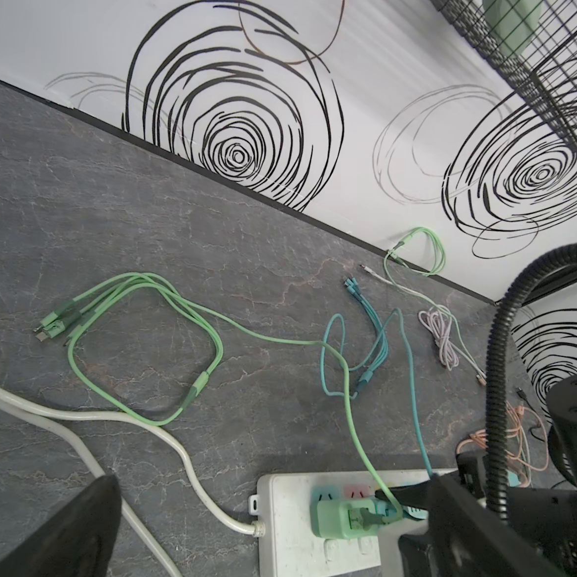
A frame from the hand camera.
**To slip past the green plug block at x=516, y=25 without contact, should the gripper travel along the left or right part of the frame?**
Left

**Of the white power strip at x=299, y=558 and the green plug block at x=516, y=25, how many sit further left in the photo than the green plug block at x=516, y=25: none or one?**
One

